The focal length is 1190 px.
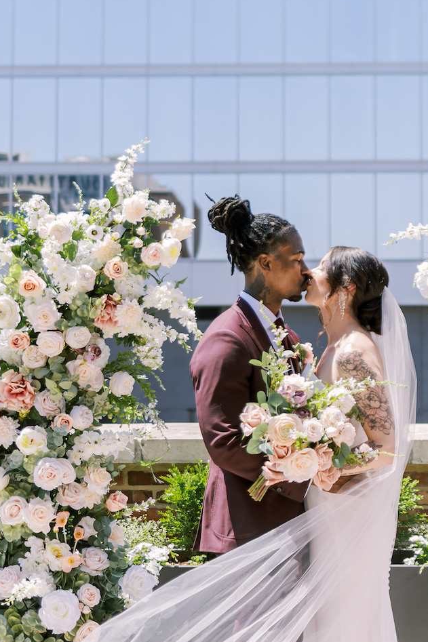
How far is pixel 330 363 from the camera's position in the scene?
455 centimetres

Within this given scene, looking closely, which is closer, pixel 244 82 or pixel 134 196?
pixel 134 196

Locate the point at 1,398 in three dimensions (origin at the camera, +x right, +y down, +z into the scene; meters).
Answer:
(-0.90, 0.32, 5.11)

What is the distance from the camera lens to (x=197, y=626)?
4.45 meters

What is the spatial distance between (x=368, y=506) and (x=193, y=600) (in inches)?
29.4

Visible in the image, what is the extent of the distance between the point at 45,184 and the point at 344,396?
2226 cm

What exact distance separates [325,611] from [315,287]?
124 centimetres

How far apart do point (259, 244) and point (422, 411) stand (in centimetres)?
1969

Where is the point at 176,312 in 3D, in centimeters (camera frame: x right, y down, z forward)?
(-16, -4, 513)

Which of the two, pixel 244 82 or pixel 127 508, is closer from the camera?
pixel 127 508

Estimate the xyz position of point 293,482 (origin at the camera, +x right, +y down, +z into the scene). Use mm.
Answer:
(296, 597, 4426)

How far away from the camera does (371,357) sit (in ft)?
14.6

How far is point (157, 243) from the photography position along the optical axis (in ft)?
16.7

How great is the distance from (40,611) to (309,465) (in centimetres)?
152

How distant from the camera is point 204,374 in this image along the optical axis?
4.60 m

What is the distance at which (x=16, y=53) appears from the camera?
25704mm

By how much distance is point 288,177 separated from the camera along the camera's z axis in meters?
25.3

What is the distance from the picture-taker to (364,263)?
15.0ft

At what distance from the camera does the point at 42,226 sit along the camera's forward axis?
512 cm

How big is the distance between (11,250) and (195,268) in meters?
20.3
